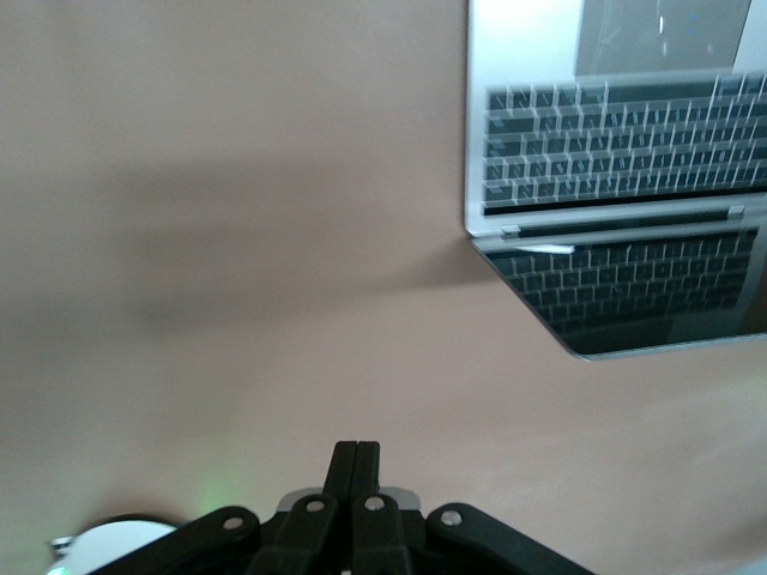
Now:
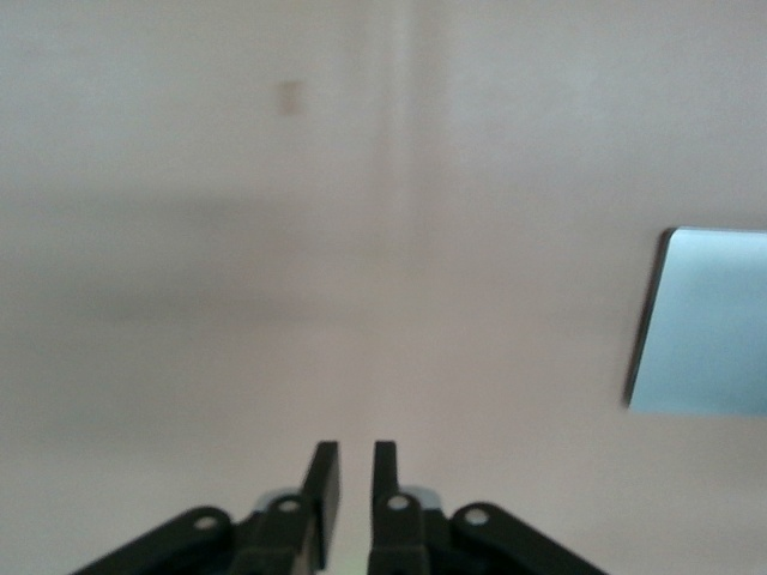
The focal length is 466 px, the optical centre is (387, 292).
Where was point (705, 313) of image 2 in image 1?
[545, 83]
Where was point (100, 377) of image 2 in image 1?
out of view
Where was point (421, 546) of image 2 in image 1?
on the gripper
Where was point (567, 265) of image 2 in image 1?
[339, 28]
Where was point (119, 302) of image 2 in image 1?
out of view
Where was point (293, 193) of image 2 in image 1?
out of view
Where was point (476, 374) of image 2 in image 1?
[255, 209]
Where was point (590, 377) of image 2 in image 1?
[410, 197]
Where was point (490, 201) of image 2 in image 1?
out of view
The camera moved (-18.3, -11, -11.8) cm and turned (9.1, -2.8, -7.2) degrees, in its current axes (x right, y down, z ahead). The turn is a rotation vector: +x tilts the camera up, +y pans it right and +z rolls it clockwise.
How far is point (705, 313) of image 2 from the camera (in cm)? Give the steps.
In image 1: (545, 83)
Lens distortion: small
With the camera's turn undone = (545, 83) rotated by (-9.1, 2.8, 7.2) degrees = (581, 185)
Disparity in y = 185 − 313 = -128 px
Pixels from centre = 185 − 292 = -107 px
Depth = (focal length × move down − pixels from centre × move ahead) ÷ disparity = (466 × (-11) − (-107) × (-11.8)) ÷ (-128) = (-5126 − 1262.6) ÷ (-128) = -6388.6 ÷ (-128) = 49.9 cm
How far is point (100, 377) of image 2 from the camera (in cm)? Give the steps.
In image 1: out of view, so can't triangulate
Depth by eye ≈ 50.4 cm
